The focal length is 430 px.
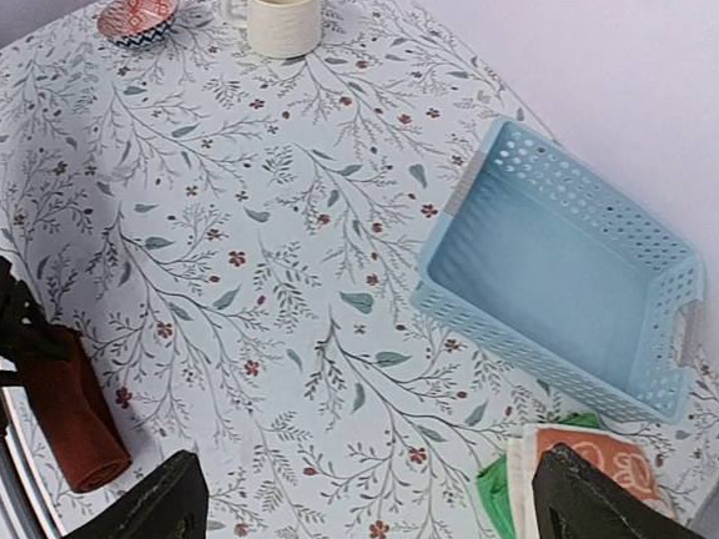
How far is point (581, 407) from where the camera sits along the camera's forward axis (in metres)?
0.377

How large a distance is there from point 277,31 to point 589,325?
494 millimetres

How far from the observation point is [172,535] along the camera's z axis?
0.241 ft

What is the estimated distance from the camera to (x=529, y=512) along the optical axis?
30.3 cm

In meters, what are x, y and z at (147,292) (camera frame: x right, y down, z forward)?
(-0.199, 0.023, 0.366)

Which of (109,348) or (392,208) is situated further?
(392,208)

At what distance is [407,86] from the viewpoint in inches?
19.88

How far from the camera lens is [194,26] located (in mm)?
510

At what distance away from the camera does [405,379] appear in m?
0.369

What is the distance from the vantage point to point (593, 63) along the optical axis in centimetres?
40.2

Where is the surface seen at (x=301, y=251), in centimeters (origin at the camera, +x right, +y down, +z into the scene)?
(-5.5, -1.7, 40.2)

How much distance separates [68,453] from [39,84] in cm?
49.9

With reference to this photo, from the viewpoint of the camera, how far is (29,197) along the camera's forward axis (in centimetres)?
38.2

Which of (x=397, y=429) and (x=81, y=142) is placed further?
(x=81, y=142)

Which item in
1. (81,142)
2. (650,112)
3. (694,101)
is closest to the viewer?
(694,101)

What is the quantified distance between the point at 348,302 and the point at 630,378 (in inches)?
12.48

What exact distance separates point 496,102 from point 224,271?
0.403 metres

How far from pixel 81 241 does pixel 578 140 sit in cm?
59.4

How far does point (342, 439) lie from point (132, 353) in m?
0.202

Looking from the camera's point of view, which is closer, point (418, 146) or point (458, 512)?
point (458, 512)

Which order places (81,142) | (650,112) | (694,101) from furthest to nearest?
(81,142), (650,112), (694,101)

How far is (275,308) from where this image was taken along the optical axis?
0.378m

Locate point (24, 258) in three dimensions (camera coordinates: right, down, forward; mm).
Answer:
(-358, -9, 357)
